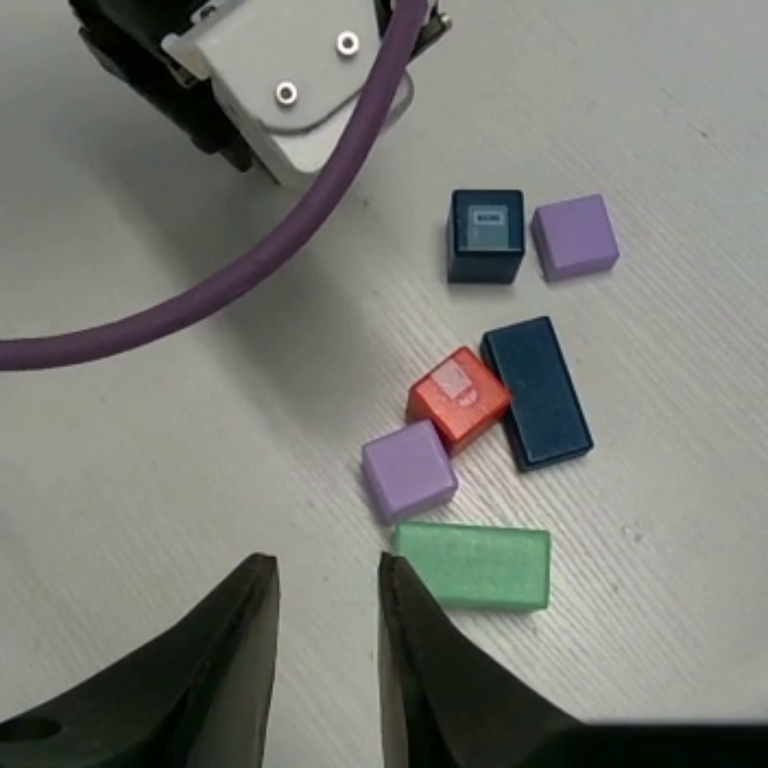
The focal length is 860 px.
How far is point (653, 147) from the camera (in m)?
0.39
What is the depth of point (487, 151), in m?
0.39
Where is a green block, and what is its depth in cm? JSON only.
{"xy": [496, 568], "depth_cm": 32.2}
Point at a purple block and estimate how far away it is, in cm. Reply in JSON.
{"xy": [409, 470], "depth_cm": 33.0}
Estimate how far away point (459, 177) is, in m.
0.39
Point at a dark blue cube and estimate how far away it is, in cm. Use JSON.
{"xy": [485, 234], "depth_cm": 34.8}
